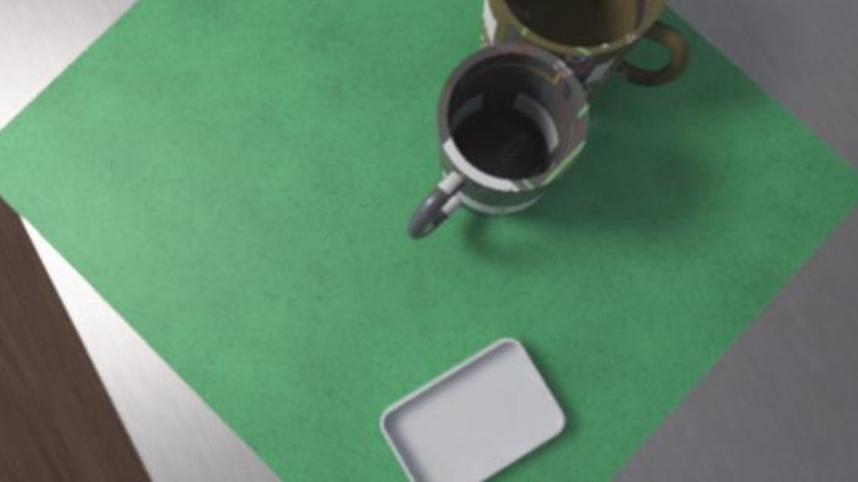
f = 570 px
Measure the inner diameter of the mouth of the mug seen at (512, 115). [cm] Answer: 6.4
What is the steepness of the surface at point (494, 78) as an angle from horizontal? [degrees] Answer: 90
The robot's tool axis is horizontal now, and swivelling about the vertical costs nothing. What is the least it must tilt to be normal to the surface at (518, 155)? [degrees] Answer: 90
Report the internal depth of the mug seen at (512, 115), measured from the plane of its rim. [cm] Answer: 9.2
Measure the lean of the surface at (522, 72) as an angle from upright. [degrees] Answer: 0
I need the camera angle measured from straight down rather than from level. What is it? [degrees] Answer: 7
